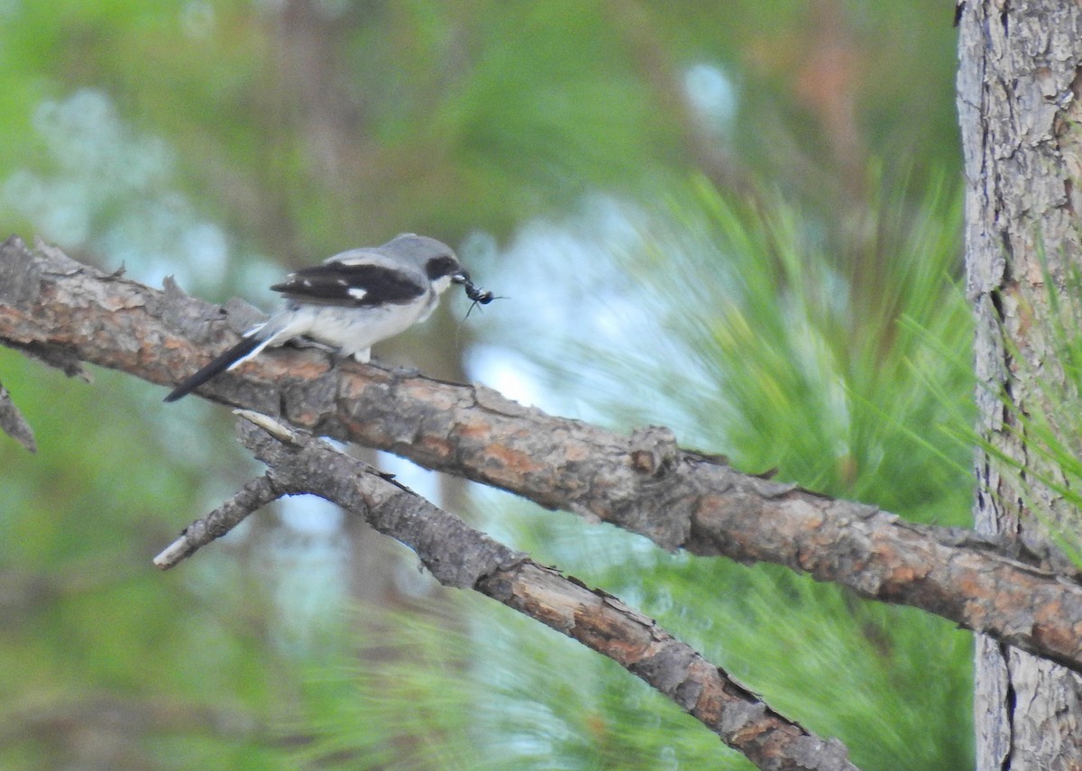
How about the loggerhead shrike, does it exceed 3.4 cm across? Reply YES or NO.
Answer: YES
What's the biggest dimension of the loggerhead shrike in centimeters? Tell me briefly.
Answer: Roughly 20.5 cm.
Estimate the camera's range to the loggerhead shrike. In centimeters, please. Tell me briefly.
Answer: Roughly 115.3 cm.
